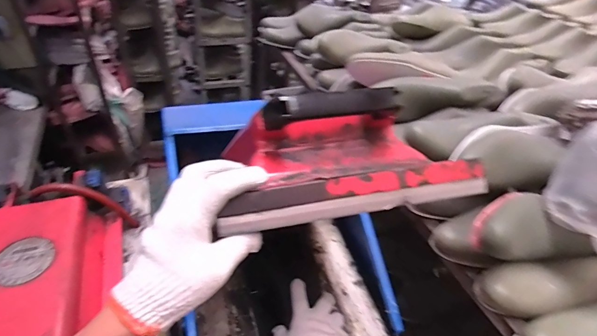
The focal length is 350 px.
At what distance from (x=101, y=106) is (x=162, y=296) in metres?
1.58

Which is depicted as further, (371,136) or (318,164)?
(371,136)

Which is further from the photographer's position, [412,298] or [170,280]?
[412,298]

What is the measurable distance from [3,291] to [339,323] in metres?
0.58

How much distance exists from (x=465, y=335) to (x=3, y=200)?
1.01 m

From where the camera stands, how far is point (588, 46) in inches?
47.76

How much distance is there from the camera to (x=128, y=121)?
5.407 feet

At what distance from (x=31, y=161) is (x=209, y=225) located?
118.3 centimetres

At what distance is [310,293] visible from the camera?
64.8 centimetres

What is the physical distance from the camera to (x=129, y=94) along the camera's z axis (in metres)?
1.60

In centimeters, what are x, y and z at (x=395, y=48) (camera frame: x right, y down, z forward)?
(25.2, -31.7, 99.5)

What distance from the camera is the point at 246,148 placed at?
1.317ft

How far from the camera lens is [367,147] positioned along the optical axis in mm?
422

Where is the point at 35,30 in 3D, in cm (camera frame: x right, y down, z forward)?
(-105.7, -55.2, 131.9)

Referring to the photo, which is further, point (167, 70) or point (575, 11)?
point (167, 70)

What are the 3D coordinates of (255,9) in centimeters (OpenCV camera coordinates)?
(-24.6, -86.4, 195.9)

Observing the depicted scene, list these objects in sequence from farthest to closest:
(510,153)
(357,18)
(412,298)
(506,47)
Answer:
(357,18) > (506,47) > (412,298) > (510,153)

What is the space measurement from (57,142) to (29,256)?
4.110ft

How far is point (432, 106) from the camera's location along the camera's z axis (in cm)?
81.3

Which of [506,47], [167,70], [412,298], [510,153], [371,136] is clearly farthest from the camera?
[167,70]

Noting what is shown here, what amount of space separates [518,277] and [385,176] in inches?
12.46

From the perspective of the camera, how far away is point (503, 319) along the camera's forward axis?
1.757ft

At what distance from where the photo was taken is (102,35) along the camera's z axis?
6.559ft
